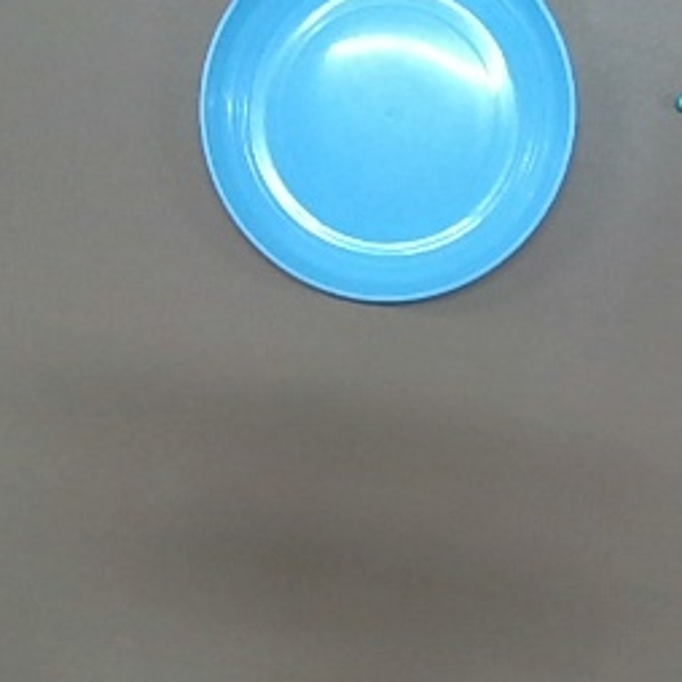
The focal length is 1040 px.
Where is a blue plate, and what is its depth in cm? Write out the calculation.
Position in the image: (387, 108)
Opposite edges: (202, 108), (575, 108)
Size in the image = 575 - 202 = 373 px
Physical size: about 19.7 cm
Depth = focal length * physical size / size in the image = 1040 * 19.7 / 373 = 54.9 cm
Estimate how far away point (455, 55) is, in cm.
55.5
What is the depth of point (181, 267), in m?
0.588
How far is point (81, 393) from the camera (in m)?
0.604
